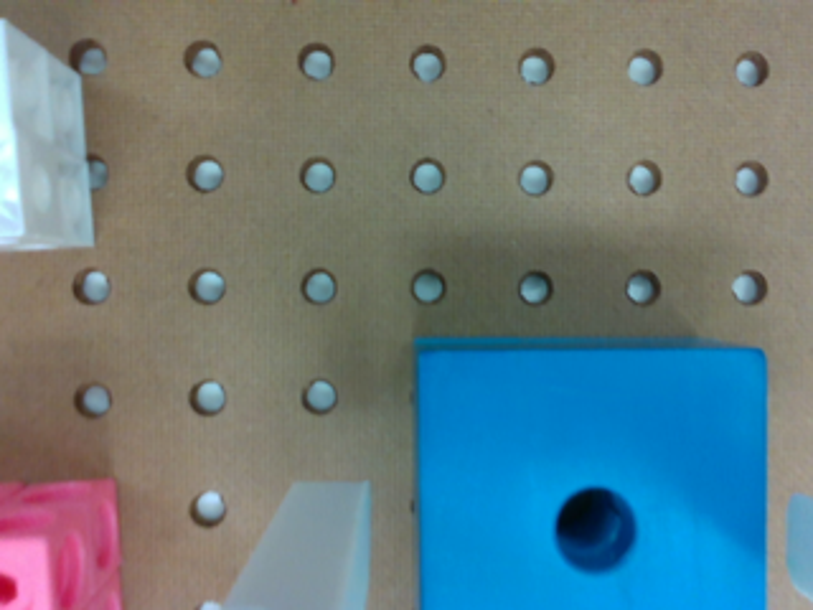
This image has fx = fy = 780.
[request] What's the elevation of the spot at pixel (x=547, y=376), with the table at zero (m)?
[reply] 0.030
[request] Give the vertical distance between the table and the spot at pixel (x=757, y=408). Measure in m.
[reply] 0.030
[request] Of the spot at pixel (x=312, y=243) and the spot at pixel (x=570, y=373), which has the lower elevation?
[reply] spot at pixel (x=312, y=243)
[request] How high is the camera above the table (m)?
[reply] 0.174
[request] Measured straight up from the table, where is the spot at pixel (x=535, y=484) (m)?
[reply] 0.030
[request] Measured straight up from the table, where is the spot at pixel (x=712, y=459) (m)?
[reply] 0.030
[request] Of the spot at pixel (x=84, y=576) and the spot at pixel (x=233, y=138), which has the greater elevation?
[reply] spot at pixel (x=84, y=576)
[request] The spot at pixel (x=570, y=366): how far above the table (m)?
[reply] 0.030
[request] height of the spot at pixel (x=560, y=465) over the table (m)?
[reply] 0.030
